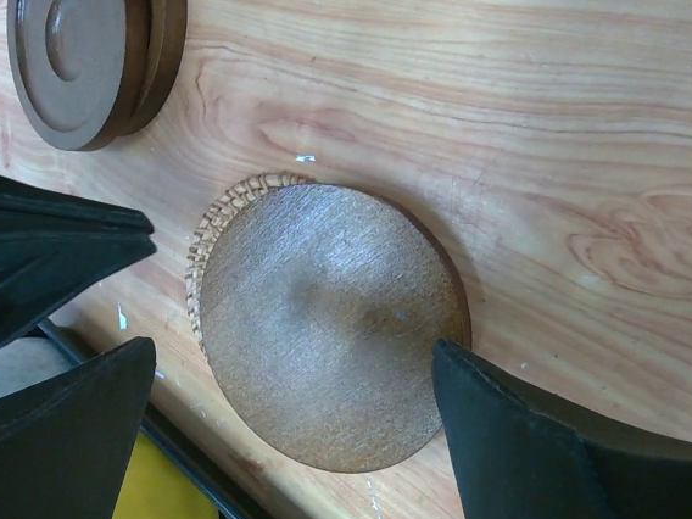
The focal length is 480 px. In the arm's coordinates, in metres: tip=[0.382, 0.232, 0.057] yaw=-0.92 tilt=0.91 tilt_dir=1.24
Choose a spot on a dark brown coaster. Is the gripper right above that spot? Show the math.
Dark brown coaster: pixel (328, 323)
Going straight down, the gripper lands at: (335, 335)
Gap right in the picture ≈ -0.003 m
Gap up in the picture ≈ 0.005 m
Picture right, in the arm's axes = (cos(yaw), sin(yaw)) = (cos(-0.92), sin(-0.92)) = (0.606, -0.796)
Picture up, in the arm's axes = (-sin(yaw), cos(yaw)) = (0.796, 0.606)
Move = gap right * picture right + gap up * picture up = -0.003 * (0.606, -0.796) + 0.005 * (0.796, 0.606) = (0.002, 0.005) m
New position = tip + move = (0.382, 0.232) + (0.002, 0.005) = (0.384, 0.237) m
Length of the move = sqrt(0.002^2 + 0.005^2) = 0.005 m
Lined up (within 0.02 m)? 0.005 < 0.02, so yes
